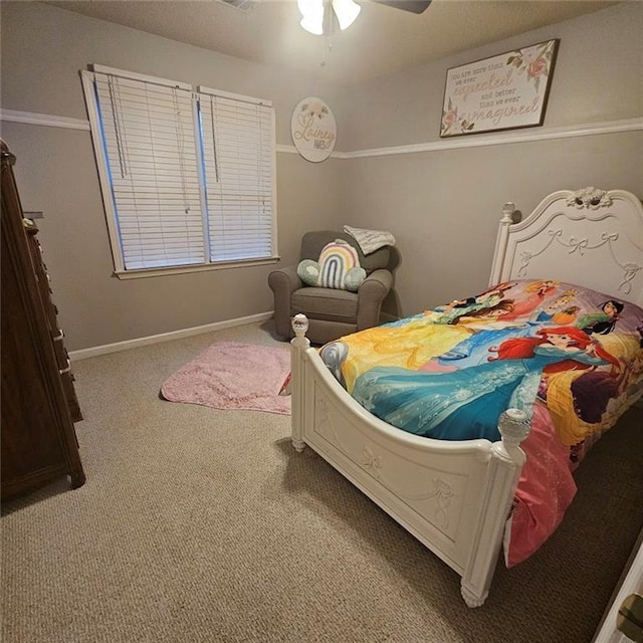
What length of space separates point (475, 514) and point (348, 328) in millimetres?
1916

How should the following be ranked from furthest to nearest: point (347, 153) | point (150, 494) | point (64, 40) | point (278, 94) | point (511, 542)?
point (347, 153) → point (278, 94) → point (64, 40) → point (150, 494) → point (511, 542)

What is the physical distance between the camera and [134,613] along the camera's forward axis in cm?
110

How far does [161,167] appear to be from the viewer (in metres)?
2.73

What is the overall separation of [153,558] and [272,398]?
3.71ft

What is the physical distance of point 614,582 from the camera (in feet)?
4.02

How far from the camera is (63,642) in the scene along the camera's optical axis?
1023mm

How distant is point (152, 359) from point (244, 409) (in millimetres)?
1106

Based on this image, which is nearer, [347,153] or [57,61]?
[57,61]

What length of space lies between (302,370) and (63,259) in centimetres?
212

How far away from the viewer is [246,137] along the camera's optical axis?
3.08 metres

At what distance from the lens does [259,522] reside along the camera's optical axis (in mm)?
1424

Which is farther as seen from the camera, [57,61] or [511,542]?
[57,61]

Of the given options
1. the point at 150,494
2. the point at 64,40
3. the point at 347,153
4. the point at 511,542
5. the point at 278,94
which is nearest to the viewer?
the point at 511,542

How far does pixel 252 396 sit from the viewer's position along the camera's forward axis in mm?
2303

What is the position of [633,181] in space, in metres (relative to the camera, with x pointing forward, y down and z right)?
(2.07, -0.85, 1.90)

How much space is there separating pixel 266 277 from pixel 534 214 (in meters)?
2.42

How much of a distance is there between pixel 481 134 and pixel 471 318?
162cm

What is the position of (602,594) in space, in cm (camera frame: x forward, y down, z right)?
(118, 95, 98)

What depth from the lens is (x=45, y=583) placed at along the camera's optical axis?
1182mm

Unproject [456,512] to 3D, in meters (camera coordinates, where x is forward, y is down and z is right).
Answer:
(1.12, 0.63, 0.44)

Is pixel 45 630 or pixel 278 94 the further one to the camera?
pixel 278 94

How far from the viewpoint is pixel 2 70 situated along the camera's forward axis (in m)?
2.09
